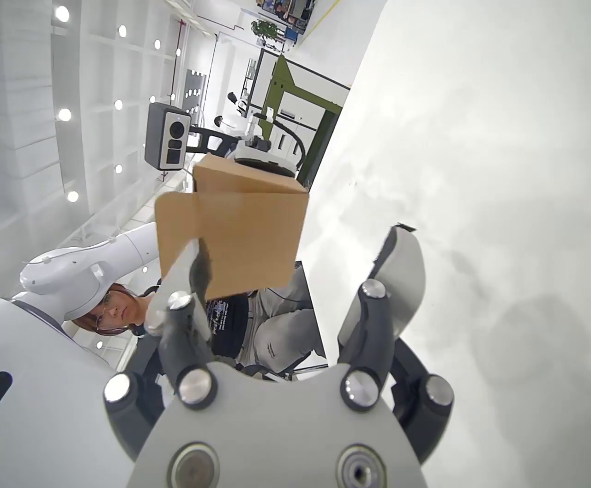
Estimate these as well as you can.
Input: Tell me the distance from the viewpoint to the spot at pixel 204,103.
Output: I'd say 565.5 centimeters.
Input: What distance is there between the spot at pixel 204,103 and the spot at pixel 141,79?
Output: Roughly 143.2 centimeters.
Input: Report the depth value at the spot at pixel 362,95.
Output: It's about 44.0 centimeters away.
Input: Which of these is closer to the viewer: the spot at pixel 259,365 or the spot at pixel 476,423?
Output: The spot at pixel 476,423, by the look of it.
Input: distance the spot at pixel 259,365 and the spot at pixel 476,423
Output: Best guess: 77.1 centimeters.
